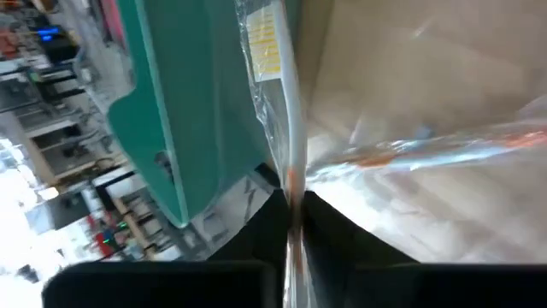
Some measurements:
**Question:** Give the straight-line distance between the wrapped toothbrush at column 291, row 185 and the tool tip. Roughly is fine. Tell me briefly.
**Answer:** About 13mm straight-line.

